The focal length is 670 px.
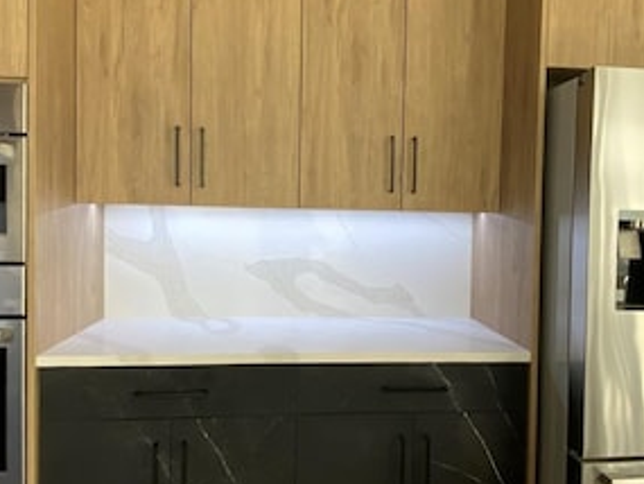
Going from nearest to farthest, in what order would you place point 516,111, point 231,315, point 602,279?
point 602,279 < point 516,111 < point 231,315

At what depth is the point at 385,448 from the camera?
210cm

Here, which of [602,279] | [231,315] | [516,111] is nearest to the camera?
[602,279]

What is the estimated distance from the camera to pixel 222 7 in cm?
229

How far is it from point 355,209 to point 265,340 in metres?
0.55

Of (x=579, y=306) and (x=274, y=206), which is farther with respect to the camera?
(x=274, y=206)

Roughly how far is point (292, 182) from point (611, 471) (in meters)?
1.34

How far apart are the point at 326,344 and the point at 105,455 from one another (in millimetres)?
724

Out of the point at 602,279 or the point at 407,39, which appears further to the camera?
the point at 407,39

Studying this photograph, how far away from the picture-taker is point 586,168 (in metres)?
1.83

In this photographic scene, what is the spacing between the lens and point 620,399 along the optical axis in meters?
1.84

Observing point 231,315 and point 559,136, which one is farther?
point 231,315

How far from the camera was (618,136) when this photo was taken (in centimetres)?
179

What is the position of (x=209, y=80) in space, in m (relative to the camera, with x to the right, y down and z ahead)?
(-0.37, -0.55, 2.30)

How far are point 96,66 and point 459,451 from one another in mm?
1717

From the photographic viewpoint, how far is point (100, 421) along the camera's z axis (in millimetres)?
2044

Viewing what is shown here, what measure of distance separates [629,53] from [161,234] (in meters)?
1.81

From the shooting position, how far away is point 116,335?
7.60ft

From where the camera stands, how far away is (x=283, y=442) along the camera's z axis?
2.08 metres

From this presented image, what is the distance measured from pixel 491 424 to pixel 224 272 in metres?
1.17

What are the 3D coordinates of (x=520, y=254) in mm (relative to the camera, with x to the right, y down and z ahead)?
(668, 40, 2204)

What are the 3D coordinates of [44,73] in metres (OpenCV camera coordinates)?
(-0.79, -0.48, 1.98)

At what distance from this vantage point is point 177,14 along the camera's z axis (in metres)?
2.28
